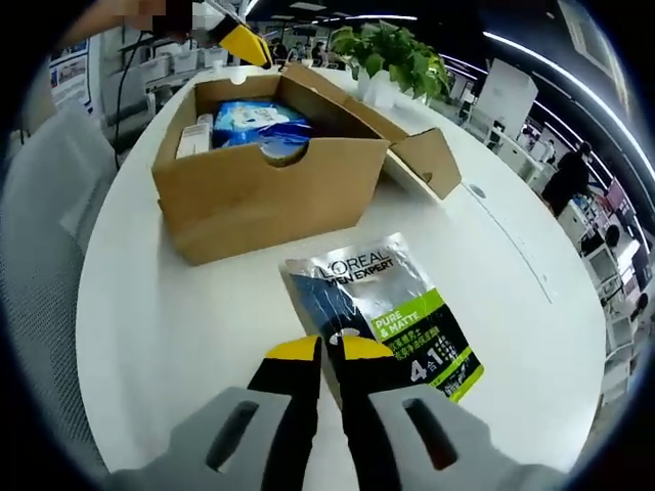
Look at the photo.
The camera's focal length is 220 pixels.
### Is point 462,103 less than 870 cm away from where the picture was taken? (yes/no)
yes

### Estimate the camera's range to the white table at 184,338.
about 11.1 cm

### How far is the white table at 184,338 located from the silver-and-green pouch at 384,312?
about 14.5 cm

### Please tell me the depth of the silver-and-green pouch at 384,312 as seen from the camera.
about 15.1 cm

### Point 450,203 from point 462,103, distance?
about 571.1 cm

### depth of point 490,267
about 21.0 cm

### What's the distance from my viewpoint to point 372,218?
about 21.8 cm

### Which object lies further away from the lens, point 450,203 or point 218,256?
point 450,203

